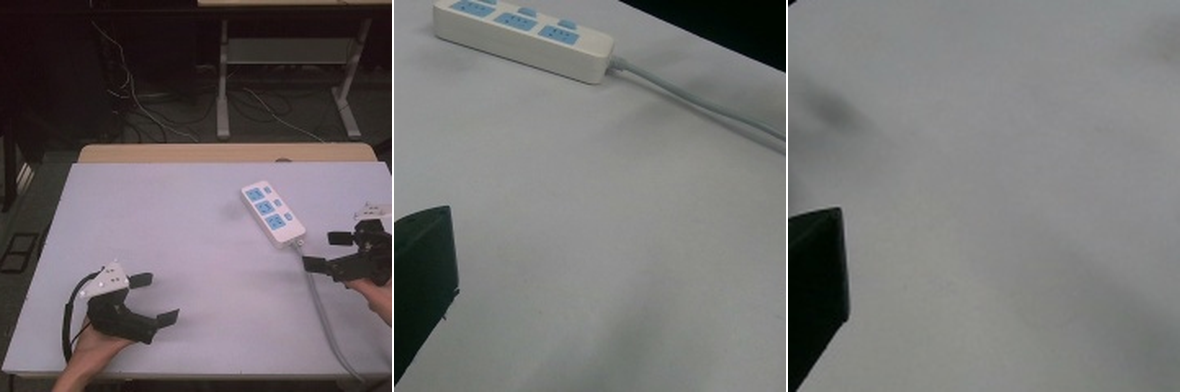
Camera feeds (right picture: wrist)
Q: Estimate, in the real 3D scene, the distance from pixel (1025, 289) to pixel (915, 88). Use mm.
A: About 192 millimeters, straight-line.
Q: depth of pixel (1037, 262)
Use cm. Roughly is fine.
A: It's about 25 centimeters away.
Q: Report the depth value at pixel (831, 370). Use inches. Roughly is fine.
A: Looks like 10 inches.
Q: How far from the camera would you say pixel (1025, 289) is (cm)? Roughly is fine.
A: Depth: 24 centimeters.
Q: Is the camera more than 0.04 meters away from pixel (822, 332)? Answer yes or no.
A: yes
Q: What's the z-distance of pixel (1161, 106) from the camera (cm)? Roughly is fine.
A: Roughly 27 centimeters from the viewpoint.
